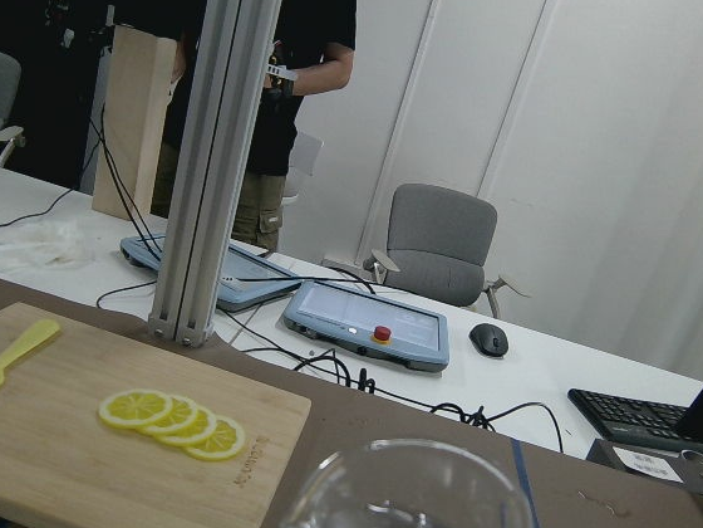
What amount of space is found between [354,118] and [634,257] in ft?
4.41

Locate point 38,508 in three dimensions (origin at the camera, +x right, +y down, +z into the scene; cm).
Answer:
(-20.7, 16.1, 38.1)

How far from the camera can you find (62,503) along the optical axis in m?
0.39

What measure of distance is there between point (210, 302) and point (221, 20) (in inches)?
11.17

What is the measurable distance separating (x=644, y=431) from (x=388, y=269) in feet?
3.40

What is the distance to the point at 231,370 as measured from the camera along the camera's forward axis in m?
0.62

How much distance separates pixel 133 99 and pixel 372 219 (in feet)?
4.81

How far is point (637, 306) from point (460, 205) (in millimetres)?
1044

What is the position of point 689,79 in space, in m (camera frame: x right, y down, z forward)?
(1.330, -0.723, 2.276)

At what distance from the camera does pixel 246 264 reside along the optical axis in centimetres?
114.7

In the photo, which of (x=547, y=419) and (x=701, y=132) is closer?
(x=547, y=419)

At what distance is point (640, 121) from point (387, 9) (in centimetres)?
111.4

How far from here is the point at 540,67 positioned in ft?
7.61

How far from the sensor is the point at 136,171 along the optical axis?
4.178 feet

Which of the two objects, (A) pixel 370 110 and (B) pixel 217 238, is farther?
(A) pixel 370 110

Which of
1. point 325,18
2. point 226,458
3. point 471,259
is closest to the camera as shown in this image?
point 226,458

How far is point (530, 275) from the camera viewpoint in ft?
8.48

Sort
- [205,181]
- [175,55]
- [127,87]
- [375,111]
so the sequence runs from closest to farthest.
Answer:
[205,181]
[127,87]
[175,55]
[375,111]

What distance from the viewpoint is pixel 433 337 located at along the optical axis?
1.06 metres

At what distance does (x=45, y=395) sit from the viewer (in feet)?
1.60

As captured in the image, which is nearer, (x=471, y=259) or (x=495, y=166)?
(x=471, y=259)

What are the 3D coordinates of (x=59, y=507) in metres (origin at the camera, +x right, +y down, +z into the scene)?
(-0.195, 0.163, 0.387)

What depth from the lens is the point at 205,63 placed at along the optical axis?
1.842 feet
